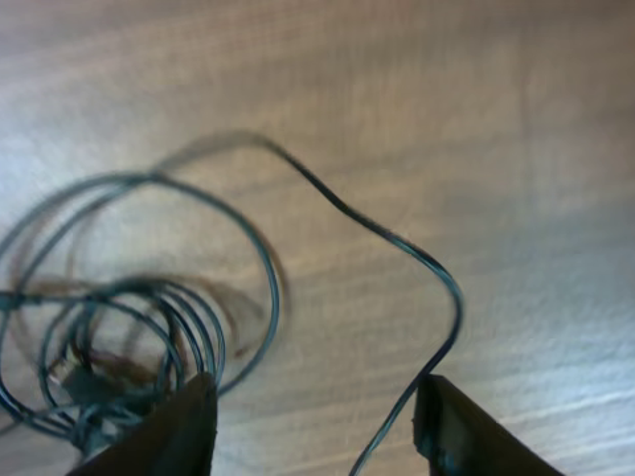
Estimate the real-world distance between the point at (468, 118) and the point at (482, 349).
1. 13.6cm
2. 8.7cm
1.
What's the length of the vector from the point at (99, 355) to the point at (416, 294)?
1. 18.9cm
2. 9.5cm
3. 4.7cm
1.
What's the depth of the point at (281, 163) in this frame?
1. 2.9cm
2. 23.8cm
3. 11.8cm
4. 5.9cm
2.
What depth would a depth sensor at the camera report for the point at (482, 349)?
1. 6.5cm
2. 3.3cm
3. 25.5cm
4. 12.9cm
3.
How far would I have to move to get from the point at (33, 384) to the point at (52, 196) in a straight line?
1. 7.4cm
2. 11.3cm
2.
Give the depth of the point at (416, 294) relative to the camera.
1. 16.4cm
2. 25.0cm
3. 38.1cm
2.
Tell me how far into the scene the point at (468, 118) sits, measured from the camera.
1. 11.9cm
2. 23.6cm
2.
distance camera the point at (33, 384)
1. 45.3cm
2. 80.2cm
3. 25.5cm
3.
